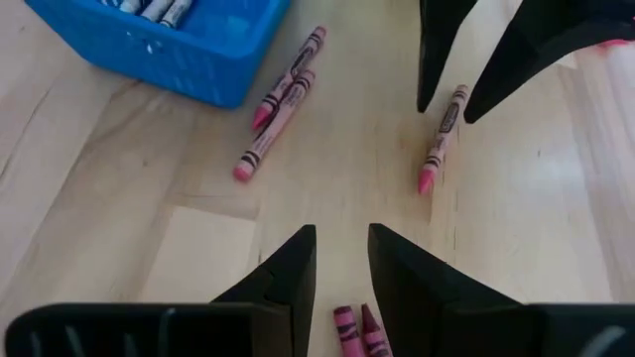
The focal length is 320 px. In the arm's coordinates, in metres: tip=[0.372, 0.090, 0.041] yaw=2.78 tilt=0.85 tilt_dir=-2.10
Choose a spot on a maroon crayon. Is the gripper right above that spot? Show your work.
Maroon crayon: pixel (375, 335)
Spot straight below the gripper: (317, 267)
Gap right in the picture ≈ 0.025 m
Gap up in the picture ≈ -0.030 m
Picture right, in the arm's axes = (cos(yaw), sin(yaw)) = (cos(2.78), sin(2.78)) = (-0.935, 0.354)
Picture up, in the arm's axes = (-sin(yaw), cos(yaw)) = (-0.354, -0.935)
Move = gap right * picture right + gap up * picture up = 0.025 * (-0.935, 0.354) + (-0.030) * (-0.354, -0.935) = (-0.013, 0.037) m
New position = tip + move = (0.372, 0.090) + (-0.013, 0.037) = (0.359, 0.127) m
Distance to move = sqrt((-0.013)^2 + 0.037^2) = 0.039 m
Lined up (within 0.02 m)? 0.039 >= 0.02, so no
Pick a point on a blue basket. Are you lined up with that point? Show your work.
Blue basket: pixel (199, 59)
Spot straight below the gripper: (317, 267)
Gap right in the picture ≈ -0.063 m
Gap up in the picture ≈ 0.081 m
Picture right, in the arm's axes = (cos(yaw), sin(yaw)) = (cos(2.78), sin(2.78)) = (-0.935, 0.354)
Picture up, in the arm's axes = (-sin(yaw), cos(yaw)) = (-0.354, -0.935)
Move = gap right * picture right + gap up * picture up = -0.063 * (-0.935, 0.354) + 0.081 * (-0.354, -0.935) = (0.030, -0.098) m
New position = tip + move = (0.372, 0.090) + (0.030, -0.098) = (0.402, -0.008) m
Distance to move = sqrt(0.030^2 + (-0.098)^2) = 0.102 m
Lined up (within 0.02 m)? 0.102 >= 0.02, so no
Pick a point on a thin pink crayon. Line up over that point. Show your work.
Thin pink crayon: pixel (461, 93)
Spot straight below the gripper: (317, 267)
Gap right in the picture ≈ 0.099 m
Gap up in the picture ≈ 0.121 m
Picture right, in the arm's axes = (cos(yaw), sin(yaw)) = (cos(2.78), sin(2.78)) = (-0.935, 0.354)
Picture up, in the arm's axes = (-sin(yaw), cos(yaw)) = (-0.354, -0.935)
Move = gap right * picture right + gap up * picture up = 0.099 * (-0.935, 0.354) + 0.121 * (-0.354, -0.935) = (-0.135, -0.078) m
New position = tip + move = (0.372, 0.090) + (-0.135, -0.078) = (0.237, 0.012) m
Distance to move = sqrt((-0.135)^2 + (-0.078)^2) = 0.156 m
Lined up before moving (within 0.02 m)? 0.156 >= 0.02, so no
